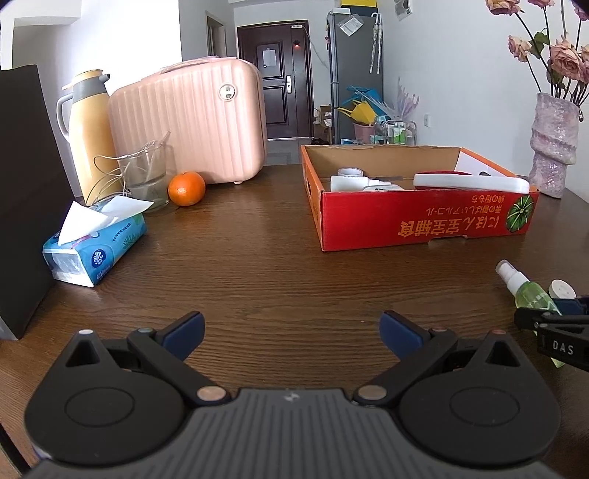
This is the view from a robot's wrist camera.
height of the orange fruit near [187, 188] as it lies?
48 millimetres

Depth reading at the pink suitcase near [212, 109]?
416 millimetres

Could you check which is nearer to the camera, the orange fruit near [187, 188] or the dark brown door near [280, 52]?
The orange fruit

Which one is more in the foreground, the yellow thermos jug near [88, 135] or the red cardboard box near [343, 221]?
The red cardboard box

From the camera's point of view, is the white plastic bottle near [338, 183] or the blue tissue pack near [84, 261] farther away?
The white plastic bottle

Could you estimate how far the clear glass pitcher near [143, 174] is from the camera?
415 millimetres

